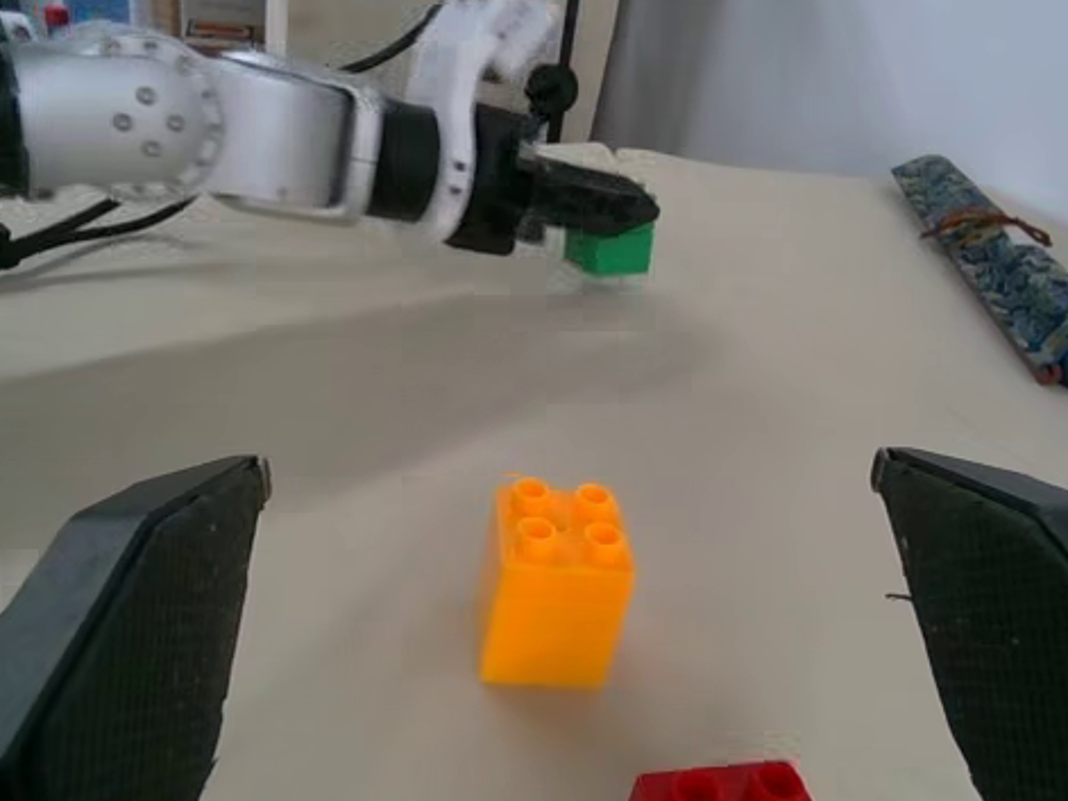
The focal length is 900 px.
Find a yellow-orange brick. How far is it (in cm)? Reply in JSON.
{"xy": [558, 554], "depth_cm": 20.9}
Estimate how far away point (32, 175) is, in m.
0.28
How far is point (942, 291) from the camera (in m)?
0.56
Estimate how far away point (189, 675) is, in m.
0.08
